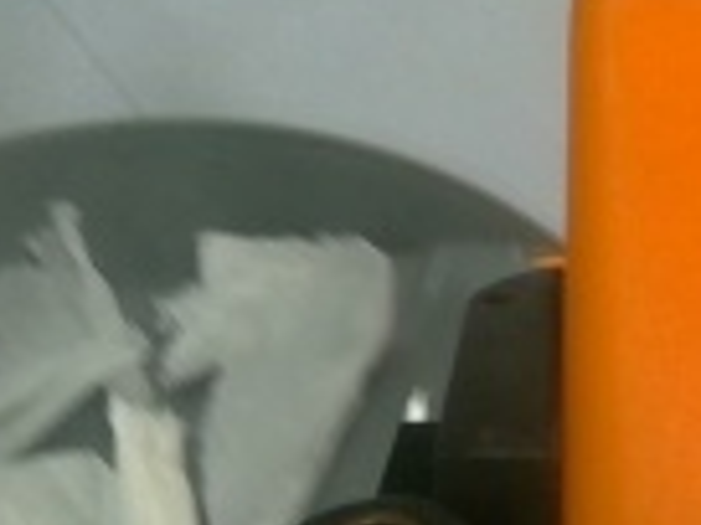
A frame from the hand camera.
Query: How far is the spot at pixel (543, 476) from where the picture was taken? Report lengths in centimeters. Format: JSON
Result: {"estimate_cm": 7.6}
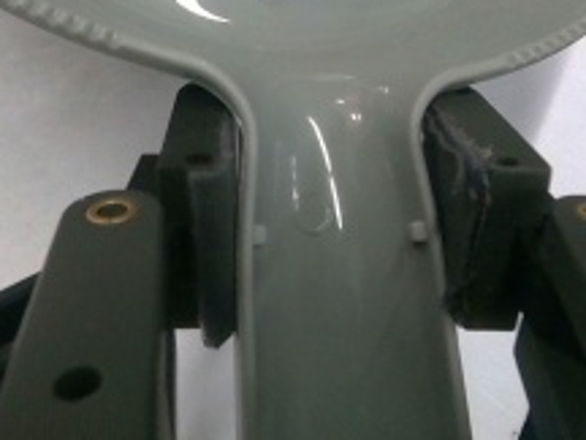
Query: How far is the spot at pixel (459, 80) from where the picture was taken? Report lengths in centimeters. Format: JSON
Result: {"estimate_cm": 10.6}
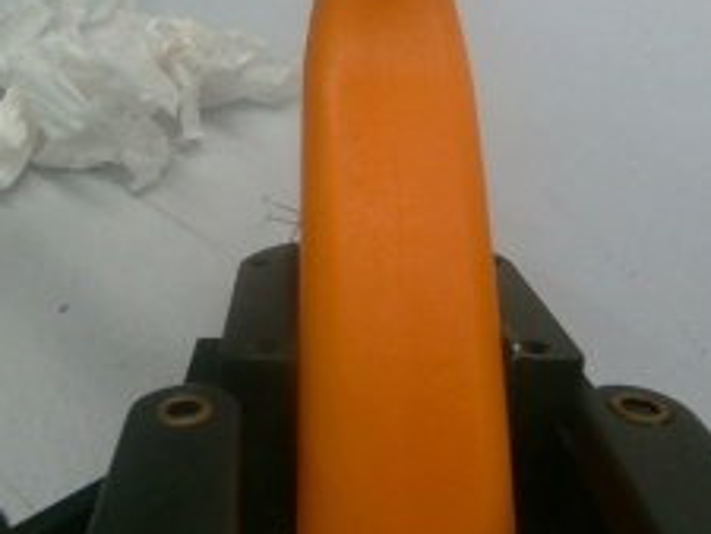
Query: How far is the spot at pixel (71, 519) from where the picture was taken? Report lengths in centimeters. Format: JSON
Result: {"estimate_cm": 6.6}
